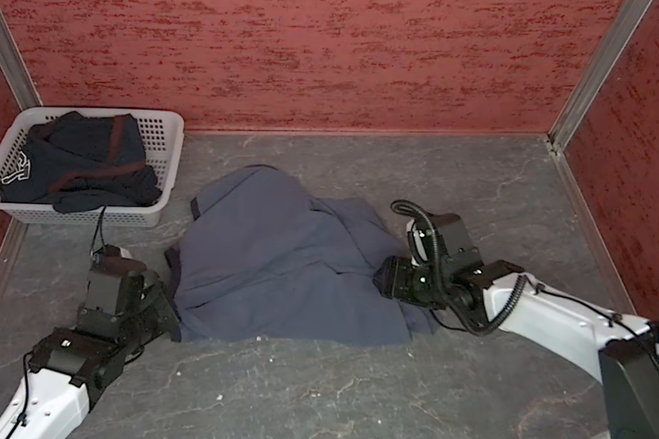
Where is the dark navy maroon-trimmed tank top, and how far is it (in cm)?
(74, 162), 107.5 cm
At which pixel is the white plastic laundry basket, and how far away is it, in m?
(162, 130), 1.156 m
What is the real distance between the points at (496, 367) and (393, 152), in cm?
50.2
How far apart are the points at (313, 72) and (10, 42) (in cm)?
61.3
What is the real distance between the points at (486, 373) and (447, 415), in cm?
10.3
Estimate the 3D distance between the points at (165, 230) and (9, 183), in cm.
30.5
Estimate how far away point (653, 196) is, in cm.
98.1
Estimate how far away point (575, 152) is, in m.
1.237
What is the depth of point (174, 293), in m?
0.861
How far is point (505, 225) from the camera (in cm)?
109.7
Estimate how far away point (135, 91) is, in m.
1.184
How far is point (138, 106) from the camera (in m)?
1.209
